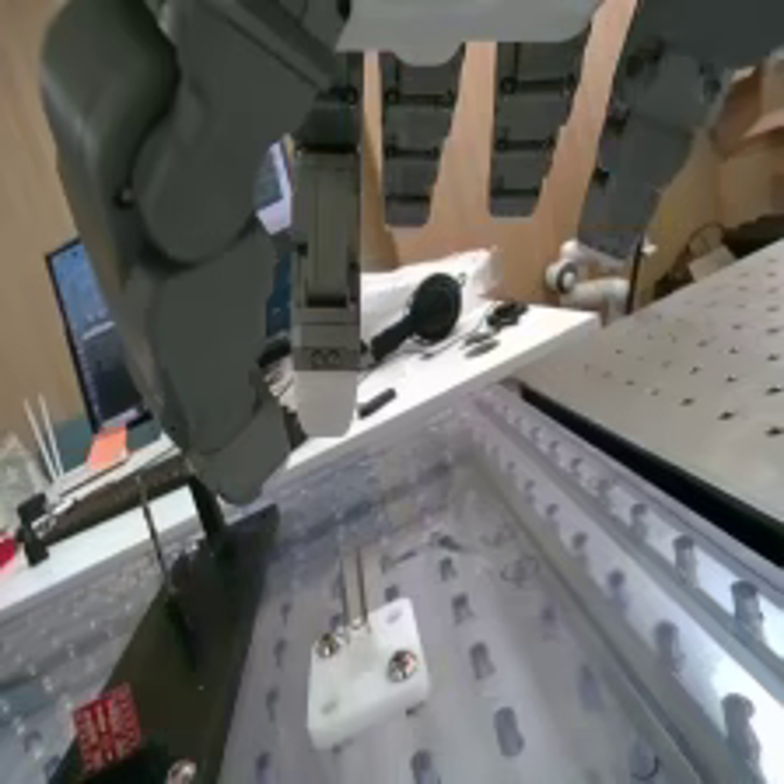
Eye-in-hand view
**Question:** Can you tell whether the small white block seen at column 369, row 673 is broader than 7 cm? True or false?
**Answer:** False

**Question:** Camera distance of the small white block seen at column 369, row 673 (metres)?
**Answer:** Its depth is about 0.157 m.

